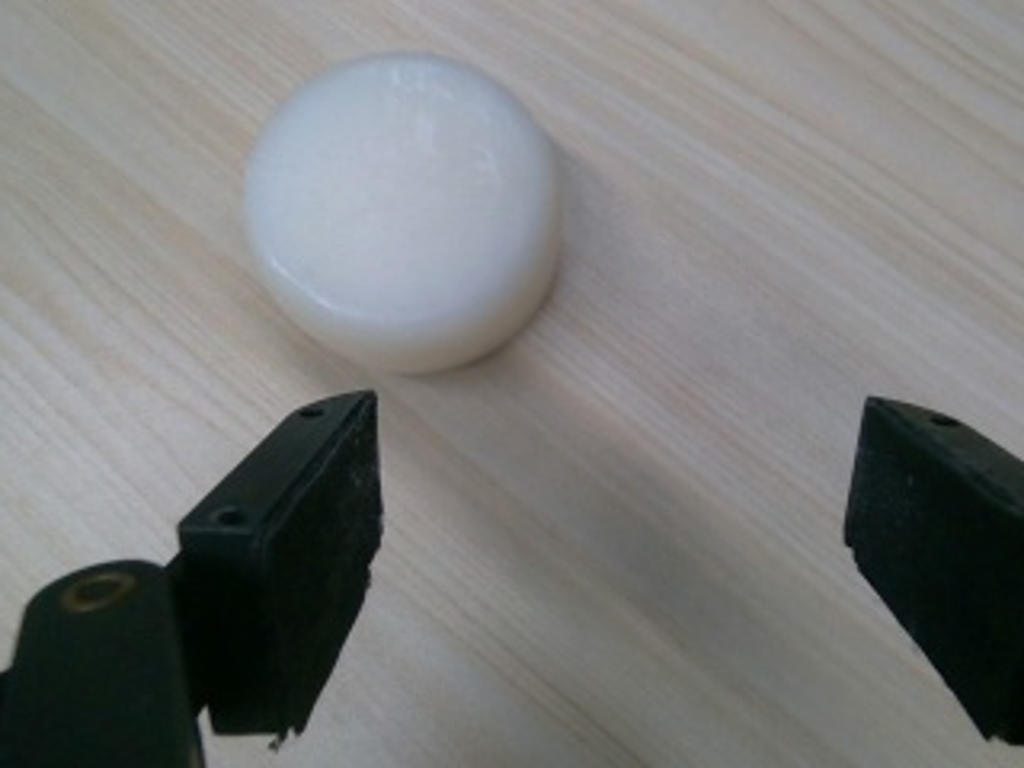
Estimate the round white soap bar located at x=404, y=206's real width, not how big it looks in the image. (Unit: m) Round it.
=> The round white soap bar located at x=404, y=206: about 0.06 metres.
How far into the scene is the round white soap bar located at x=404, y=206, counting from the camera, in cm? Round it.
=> 13 centimetres, roughly.
